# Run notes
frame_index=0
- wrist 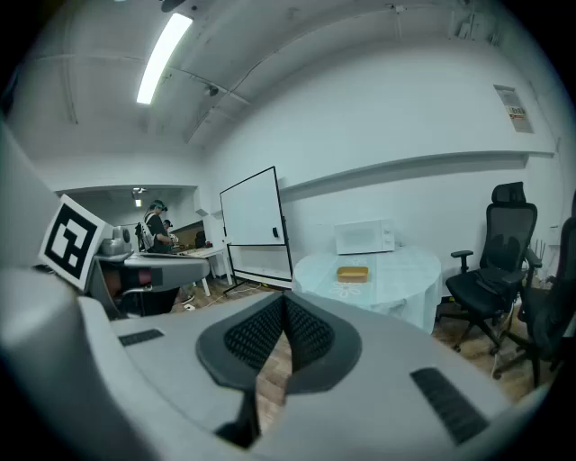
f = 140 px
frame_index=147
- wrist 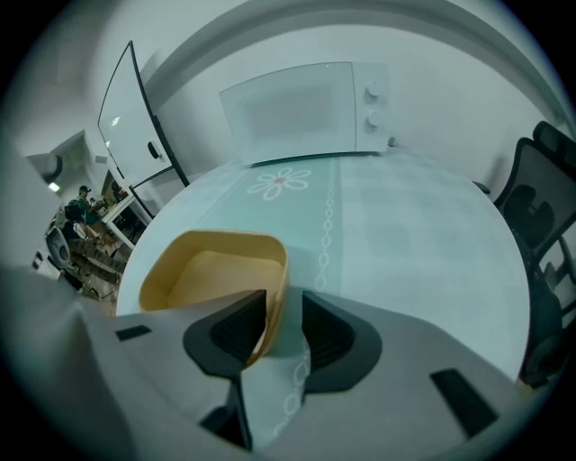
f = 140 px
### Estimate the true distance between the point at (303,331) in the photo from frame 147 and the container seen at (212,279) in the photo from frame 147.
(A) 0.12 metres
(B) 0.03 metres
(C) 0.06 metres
A

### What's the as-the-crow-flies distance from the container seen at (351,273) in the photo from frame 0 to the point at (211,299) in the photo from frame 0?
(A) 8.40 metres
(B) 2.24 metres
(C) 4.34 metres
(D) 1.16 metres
B

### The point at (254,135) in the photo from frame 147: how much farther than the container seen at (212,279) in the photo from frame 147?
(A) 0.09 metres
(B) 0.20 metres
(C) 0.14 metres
B

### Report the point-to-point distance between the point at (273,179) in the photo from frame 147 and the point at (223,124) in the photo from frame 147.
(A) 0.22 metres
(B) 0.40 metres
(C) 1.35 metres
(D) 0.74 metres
D

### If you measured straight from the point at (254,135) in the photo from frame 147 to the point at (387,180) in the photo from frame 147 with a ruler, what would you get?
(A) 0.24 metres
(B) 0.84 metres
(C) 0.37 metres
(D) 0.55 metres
C

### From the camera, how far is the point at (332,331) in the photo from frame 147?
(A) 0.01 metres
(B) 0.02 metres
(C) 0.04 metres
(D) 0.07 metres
D

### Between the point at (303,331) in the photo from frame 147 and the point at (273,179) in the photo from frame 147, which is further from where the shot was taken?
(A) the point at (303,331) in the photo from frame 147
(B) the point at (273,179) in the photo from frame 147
B

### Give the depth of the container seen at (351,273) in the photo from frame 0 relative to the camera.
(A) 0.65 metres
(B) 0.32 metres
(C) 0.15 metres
A

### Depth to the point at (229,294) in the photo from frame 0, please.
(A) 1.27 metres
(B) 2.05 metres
B

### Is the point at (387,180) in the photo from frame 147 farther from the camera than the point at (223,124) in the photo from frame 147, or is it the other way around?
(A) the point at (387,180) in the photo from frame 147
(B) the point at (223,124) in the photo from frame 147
B

